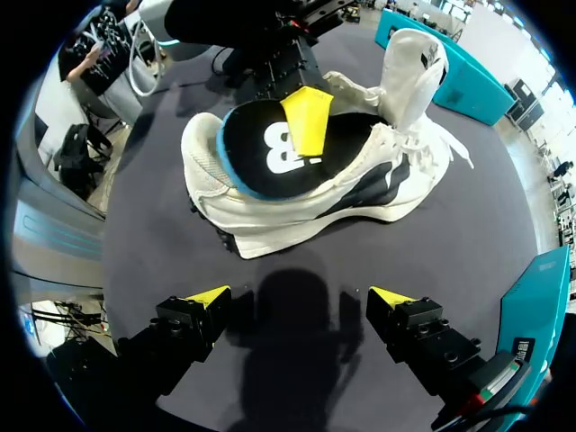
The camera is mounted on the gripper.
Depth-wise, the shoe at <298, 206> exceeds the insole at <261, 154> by 1.1 inches.
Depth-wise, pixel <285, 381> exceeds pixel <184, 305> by 3.1 inches.
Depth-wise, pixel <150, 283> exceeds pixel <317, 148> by 2.6 inches.
